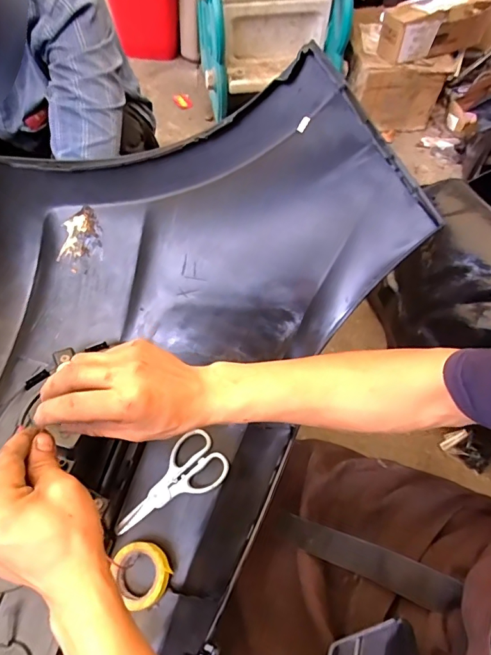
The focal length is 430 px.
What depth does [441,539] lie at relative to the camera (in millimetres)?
431

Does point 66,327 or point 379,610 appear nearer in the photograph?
point 379,610

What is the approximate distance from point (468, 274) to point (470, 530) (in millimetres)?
467

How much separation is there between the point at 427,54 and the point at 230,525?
57.07 inches

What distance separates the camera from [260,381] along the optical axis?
38.7cm

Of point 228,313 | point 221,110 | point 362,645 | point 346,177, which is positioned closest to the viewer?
point 362,645

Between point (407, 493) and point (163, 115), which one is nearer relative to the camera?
point (407, 493)

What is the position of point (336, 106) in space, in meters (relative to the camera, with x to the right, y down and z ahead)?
(0.095, -0.230, 0.448)

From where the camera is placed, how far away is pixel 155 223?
546 mm

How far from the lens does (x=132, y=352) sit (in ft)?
1.182

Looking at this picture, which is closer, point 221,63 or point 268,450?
point 268,450

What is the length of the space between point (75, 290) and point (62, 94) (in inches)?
12.59

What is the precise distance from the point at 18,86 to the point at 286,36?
94.7cm

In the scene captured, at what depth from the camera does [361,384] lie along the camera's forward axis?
1.264 ft

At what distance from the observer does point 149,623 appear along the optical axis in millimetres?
485

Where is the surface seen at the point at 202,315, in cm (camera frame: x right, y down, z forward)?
(-5.6, -1.5, 55.5)

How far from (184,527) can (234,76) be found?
4.350 feet

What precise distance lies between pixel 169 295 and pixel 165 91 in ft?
4.498

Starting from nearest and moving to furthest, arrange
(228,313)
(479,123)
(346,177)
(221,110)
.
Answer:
(346,177) < (228,313) < (479,123) < (221,110)

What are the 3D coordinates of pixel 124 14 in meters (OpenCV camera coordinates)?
(-0.442, -1.146, 1.574)

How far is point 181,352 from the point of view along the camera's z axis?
0.569 m

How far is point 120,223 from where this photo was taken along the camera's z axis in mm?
554

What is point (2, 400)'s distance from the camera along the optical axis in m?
0.560
